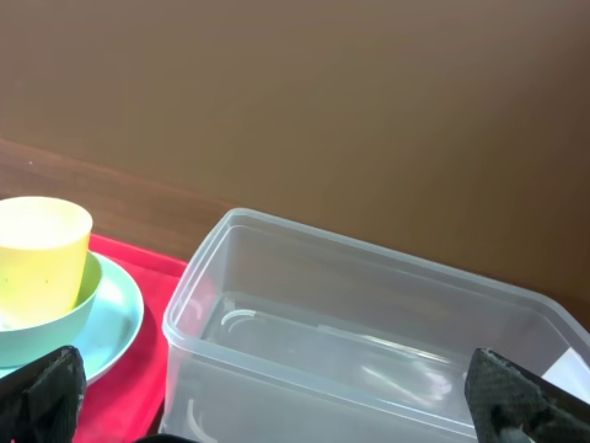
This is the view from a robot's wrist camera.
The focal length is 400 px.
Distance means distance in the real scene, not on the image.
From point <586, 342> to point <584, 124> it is 0.35 m.
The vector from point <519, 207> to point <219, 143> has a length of 0.46 m.
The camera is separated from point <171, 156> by 0.61 m.
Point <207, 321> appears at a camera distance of 0.35 m.
